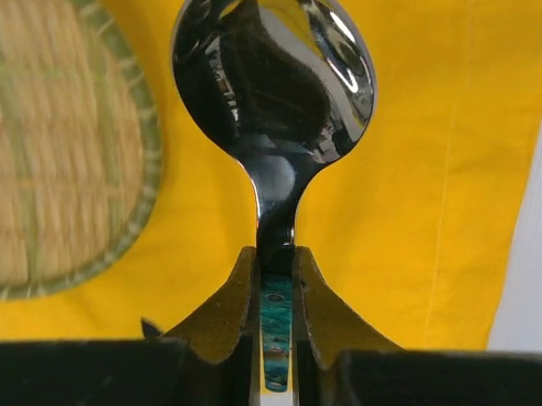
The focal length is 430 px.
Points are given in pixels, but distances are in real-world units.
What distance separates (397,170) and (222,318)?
6.25 inches

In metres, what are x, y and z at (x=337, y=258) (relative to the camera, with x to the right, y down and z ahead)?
(0.038, 0.032, 0.246)

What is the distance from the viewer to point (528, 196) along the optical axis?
0.230 metres

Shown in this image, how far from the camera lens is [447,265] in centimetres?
25.0

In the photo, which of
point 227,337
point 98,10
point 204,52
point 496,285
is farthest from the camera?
point 496,285

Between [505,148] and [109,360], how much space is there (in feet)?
0.748

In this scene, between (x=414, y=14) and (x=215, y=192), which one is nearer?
(x=414, y=14)

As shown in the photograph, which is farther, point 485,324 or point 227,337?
point 485,324

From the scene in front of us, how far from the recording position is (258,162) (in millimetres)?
122

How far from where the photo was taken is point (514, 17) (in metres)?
0.184

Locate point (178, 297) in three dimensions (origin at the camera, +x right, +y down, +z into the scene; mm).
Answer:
(-54, 55, 257)

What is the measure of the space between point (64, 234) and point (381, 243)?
0.548 ft

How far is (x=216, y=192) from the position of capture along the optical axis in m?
0.223

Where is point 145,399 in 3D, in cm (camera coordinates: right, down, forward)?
(-0.9, 1.5, 3.3)

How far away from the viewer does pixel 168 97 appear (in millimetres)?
199

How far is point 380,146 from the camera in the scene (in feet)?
0.700

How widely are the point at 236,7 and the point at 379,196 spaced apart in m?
0.145

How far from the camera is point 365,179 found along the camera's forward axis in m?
0.222

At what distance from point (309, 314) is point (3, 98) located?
0.590 feet

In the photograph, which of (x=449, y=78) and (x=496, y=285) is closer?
(x=449, y=78)

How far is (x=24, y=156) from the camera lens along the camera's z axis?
0.677 feet

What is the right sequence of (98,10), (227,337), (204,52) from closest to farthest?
(227,337)
(204,52)
(98,10)
